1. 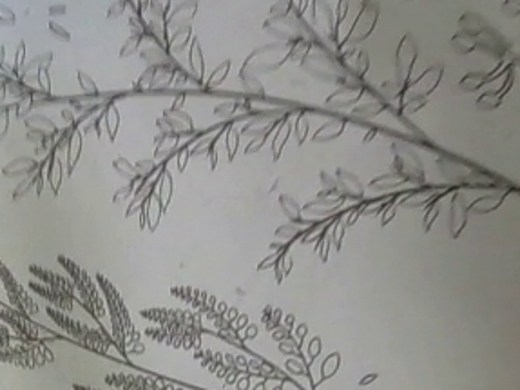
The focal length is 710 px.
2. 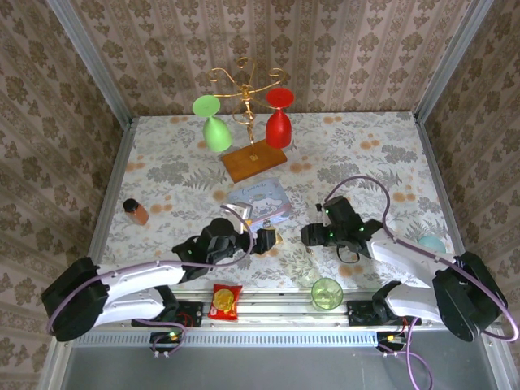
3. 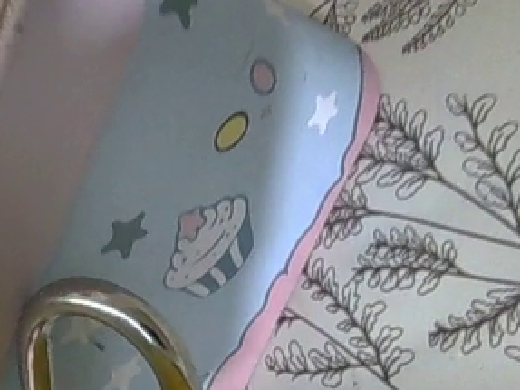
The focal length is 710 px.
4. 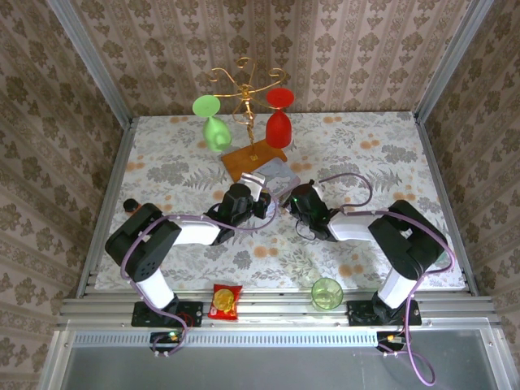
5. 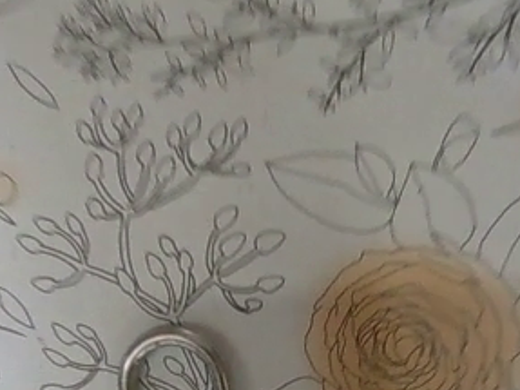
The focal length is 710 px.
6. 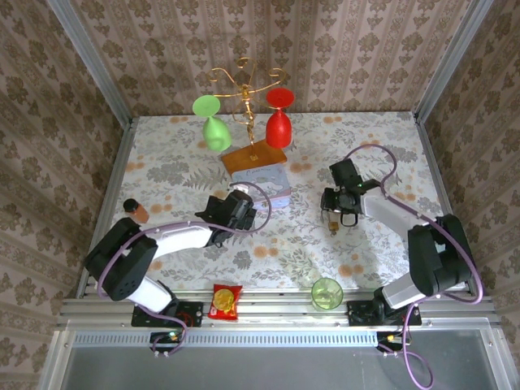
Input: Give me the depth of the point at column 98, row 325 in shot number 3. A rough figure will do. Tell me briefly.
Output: Somewhere near 0.09 m.
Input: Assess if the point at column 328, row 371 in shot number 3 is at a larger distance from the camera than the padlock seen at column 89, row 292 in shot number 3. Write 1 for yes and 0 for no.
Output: 1
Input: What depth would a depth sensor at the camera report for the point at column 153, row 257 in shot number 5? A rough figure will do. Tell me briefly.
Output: Depth: 0.14 m.
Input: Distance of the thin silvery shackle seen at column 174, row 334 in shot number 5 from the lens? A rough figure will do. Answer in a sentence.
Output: It's roughly 0.14 m from the lens.
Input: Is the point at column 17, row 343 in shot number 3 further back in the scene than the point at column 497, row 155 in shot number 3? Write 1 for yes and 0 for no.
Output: 0
